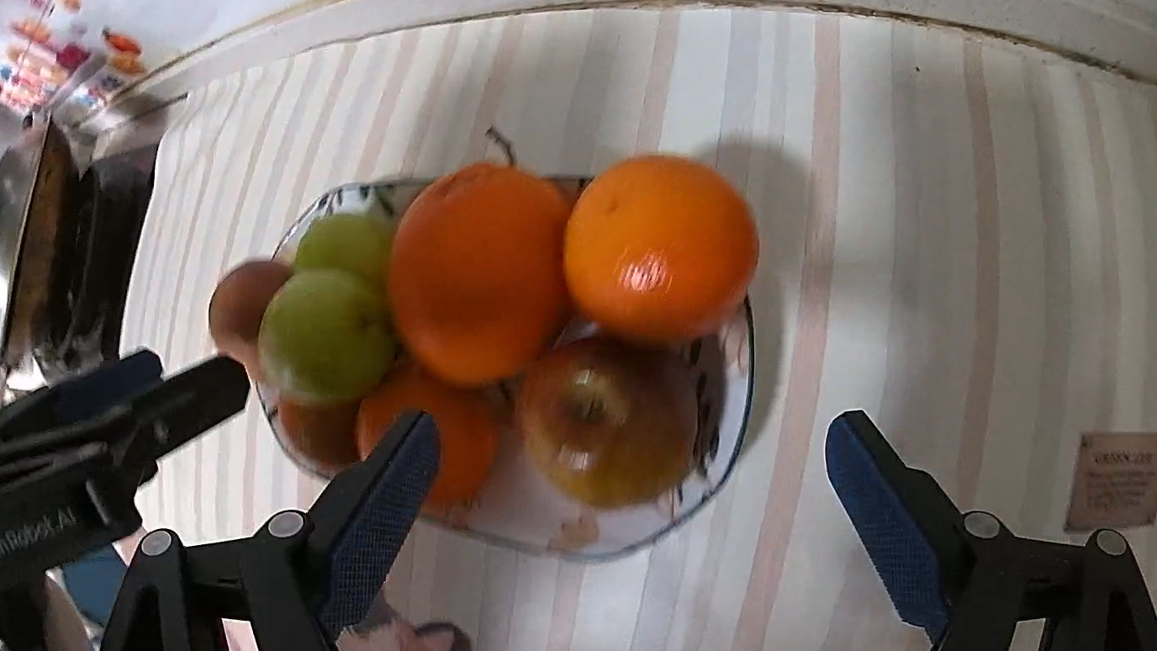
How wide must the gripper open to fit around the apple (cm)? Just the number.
6.0
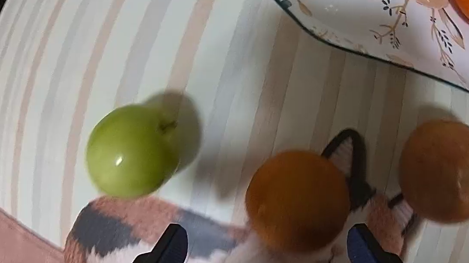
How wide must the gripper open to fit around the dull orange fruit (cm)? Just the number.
5.0
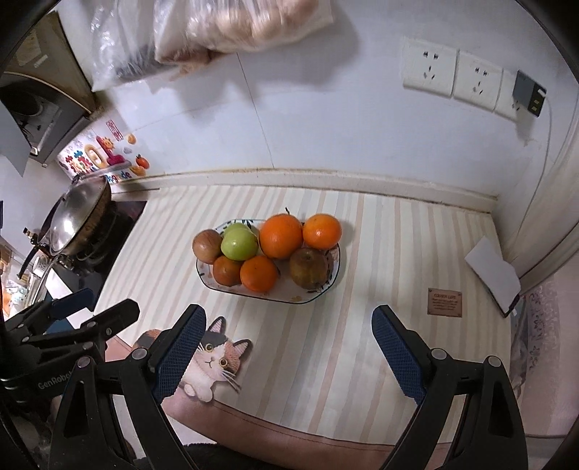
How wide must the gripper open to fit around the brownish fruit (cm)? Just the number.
5.8
